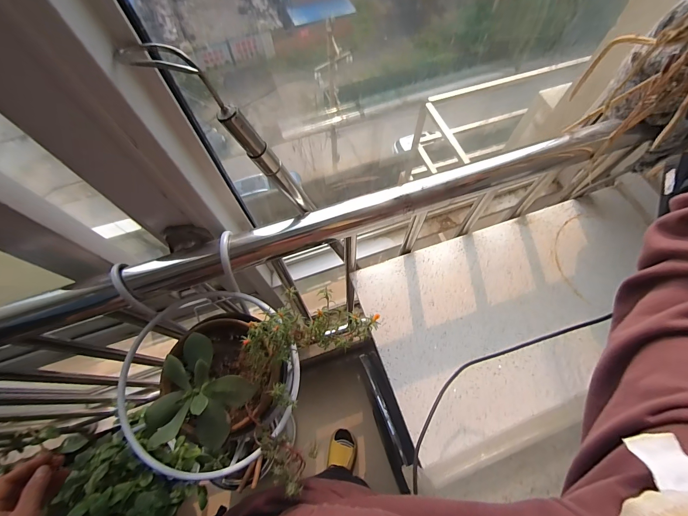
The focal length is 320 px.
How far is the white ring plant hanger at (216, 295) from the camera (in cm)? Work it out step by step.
Edge pixels: (198, 225), (199, 483)
True size ≈ 32.2 cm
Size in the image = √((199 - 198)² + (483 - 225)²) = 258 px
Distance = focal length × true size / size in the image = 320 × 32.2 / 258 = 39.9 cm
